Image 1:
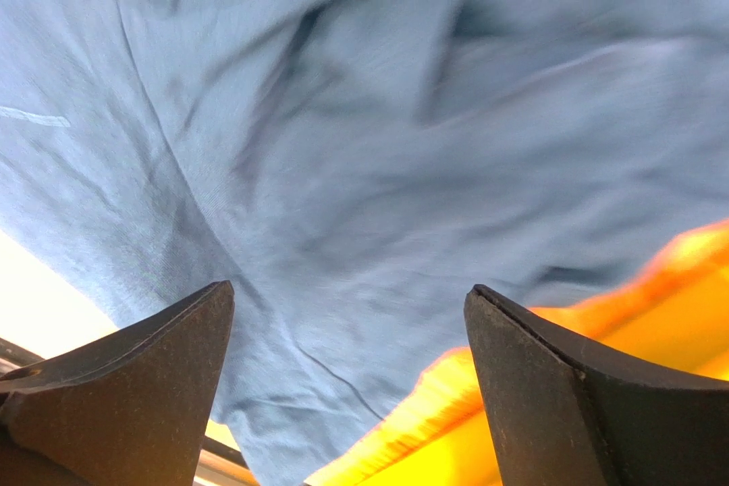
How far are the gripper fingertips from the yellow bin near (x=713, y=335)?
The yellow bin near (x=713, y=335) is 176 mm away.
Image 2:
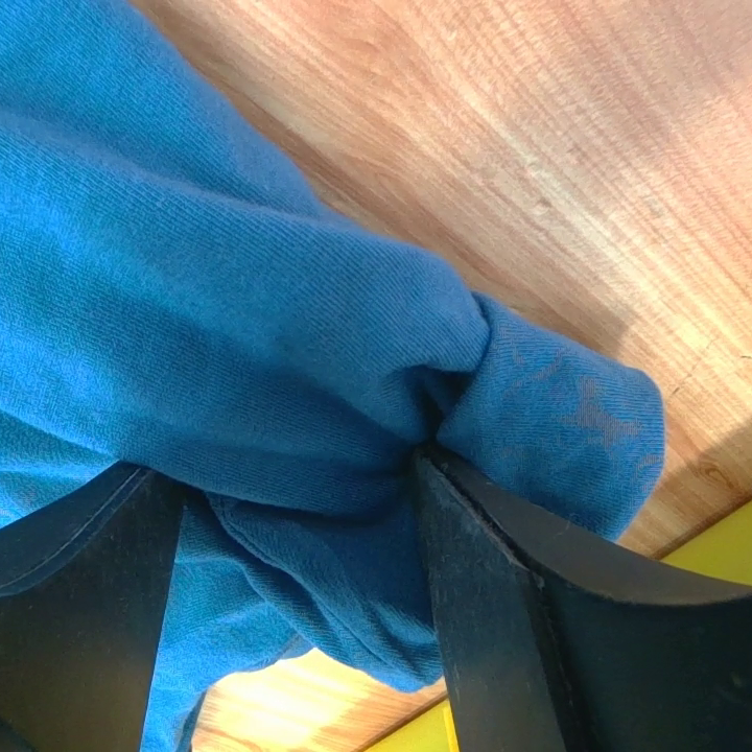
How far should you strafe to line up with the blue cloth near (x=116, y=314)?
My estimate is 32 mm to the left.
